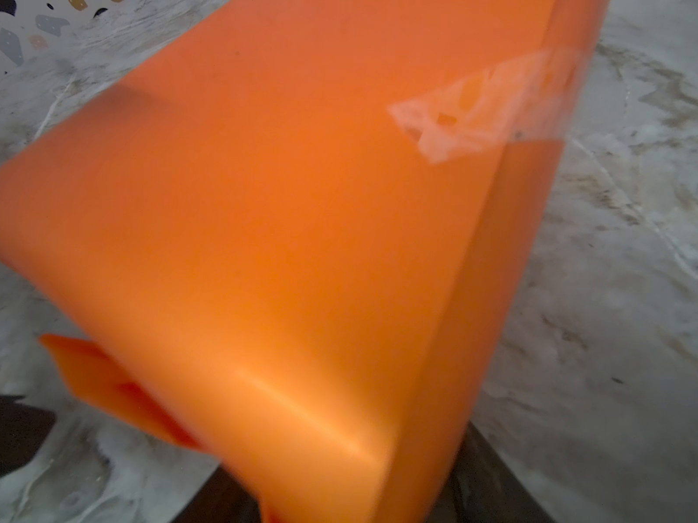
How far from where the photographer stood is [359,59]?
0.072m

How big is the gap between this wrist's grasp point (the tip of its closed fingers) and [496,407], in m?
0.046

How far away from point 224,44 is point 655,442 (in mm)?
170

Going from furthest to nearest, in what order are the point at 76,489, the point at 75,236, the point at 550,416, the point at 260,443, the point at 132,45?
the point at 132,45
the point at 76,489
the point at 550,416
the point at 75,236
the point at 260,443

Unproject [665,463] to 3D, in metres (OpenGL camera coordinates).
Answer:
(0.091, -0.054, -0.081)

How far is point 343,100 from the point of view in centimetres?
6.7

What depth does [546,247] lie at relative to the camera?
0.120 m

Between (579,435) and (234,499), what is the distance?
0.100 meters

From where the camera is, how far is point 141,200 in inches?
2.50

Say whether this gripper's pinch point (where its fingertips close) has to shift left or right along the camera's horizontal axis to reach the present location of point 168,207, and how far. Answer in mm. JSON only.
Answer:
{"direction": "left", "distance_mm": 41}

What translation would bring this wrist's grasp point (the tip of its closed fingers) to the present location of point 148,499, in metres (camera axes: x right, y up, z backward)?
(-0.077, -0.030, -0.014)

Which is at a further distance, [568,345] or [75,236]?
[568,345]

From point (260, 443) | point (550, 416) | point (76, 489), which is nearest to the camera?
point (260, 443)

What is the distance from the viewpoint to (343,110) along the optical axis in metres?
0.065

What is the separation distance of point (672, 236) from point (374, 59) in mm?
133

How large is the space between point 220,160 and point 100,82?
384 mm

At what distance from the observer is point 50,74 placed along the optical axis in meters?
0.370

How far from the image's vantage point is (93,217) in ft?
0.210

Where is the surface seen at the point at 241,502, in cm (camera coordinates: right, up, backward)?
(-2.4, -5.1, -6.8)

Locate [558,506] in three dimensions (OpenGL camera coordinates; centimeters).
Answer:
(6.1, -6.6, -8.2)

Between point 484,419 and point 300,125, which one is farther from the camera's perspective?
point 484,419

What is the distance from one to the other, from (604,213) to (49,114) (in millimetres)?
469

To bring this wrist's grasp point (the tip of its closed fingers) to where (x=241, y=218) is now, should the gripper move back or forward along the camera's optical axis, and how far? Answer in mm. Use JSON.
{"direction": "back", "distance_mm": 39}

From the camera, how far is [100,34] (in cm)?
40.9

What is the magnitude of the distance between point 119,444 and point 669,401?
197 mm

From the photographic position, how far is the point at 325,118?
2.56 inches
